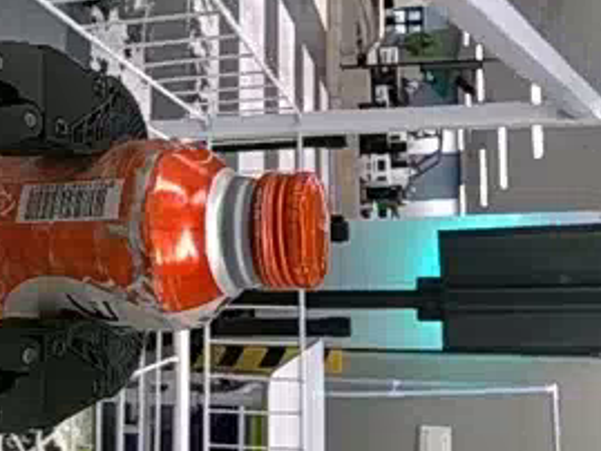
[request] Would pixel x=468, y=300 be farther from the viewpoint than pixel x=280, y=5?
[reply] no
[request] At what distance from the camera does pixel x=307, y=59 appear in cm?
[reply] The depth of pixel x=307, y=59 is 516 cm.
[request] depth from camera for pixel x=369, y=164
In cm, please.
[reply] Along the camera's viewing axis, pixel x=369, y=164 is 832 cm out.
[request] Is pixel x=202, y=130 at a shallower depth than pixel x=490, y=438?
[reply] yes
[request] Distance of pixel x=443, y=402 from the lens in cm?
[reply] The distance between the lens and pixel x=443, y=402 is 185 cm.
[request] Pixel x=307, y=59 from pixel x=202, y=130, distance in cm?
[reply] A straight line from pixel x=307, y=59 to pixel x=202, y=130 would be 506 cm long.
